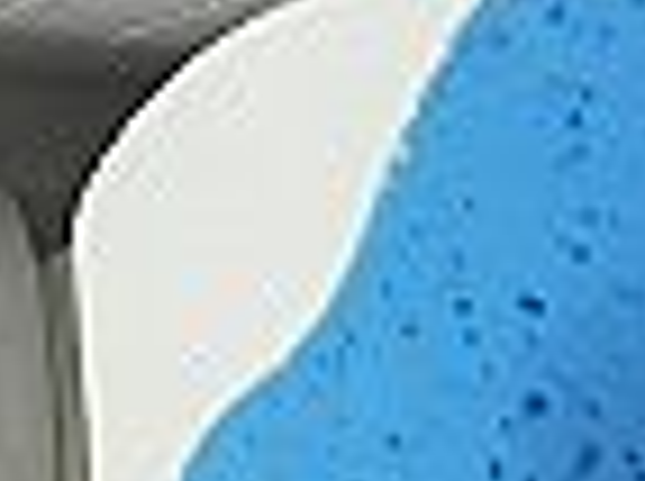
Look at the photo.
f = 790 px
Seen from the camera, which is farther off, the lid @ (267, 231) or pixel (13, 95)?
That would be pixel (13, 95).
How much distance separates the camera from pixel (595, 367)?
The depth is 0.142 metres.
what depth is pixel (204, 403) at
Looks like 0.361 metres.
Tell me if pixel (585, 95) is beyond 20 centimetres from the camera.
No
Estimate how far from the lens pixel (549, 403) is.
Close to 0.148 metres.
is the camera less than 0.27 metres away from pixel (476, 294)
Yes
